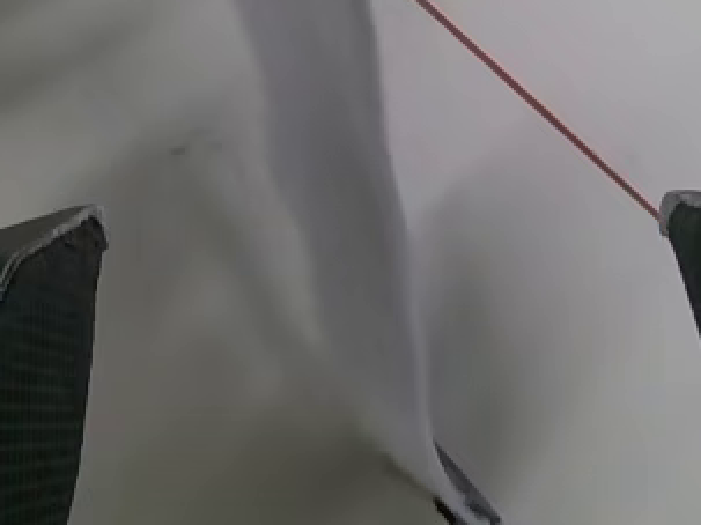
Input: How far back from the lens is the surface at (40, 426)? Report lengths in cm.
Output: Approximately 7.9 cm.
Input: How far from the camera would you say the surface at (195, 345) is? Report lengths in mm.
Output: Maybe 136 mm.
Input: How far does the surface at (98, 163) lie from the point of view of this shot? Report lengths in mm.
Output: The camera is 143 mm from the surface at (98, 163).
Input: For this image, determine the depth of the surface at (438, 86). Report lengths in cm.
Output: About 18.2 cm from the camera.
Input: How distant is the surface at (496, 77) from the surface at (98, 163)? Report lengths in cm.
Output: roughly 8.9 cm
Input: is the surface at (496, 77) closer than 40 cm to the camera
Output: yes
